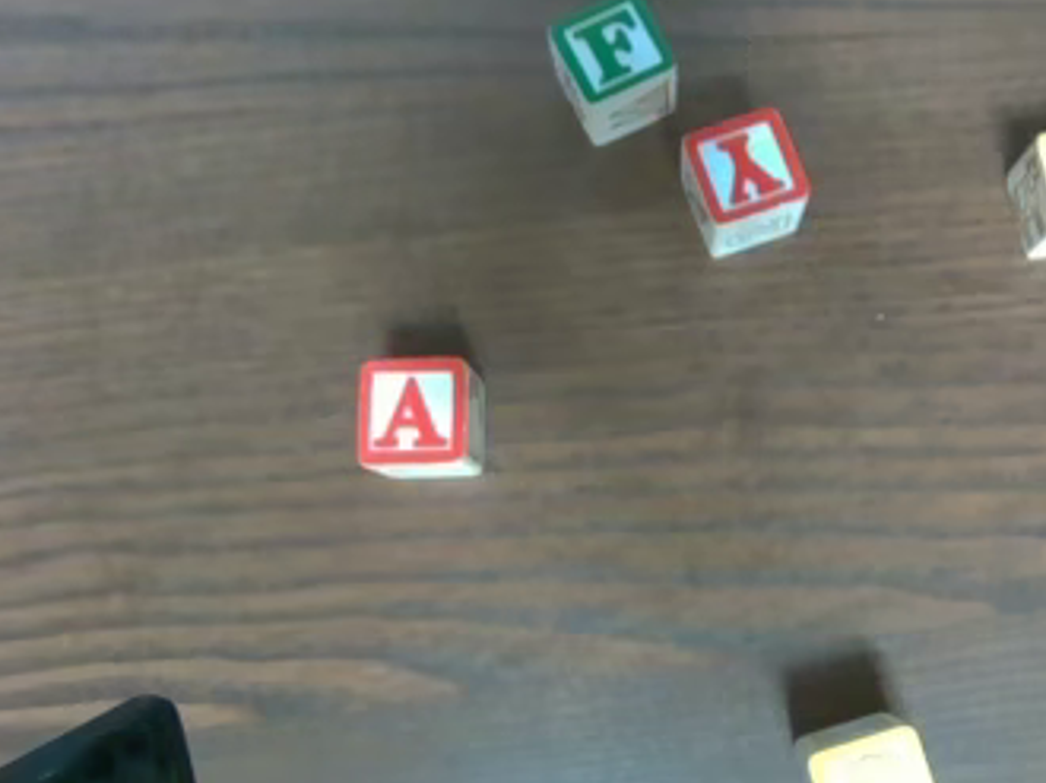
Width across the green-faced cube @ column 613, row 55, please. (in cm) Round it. About 3 cm
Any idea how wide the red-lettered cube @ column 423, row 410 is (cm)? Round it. About 3 cm
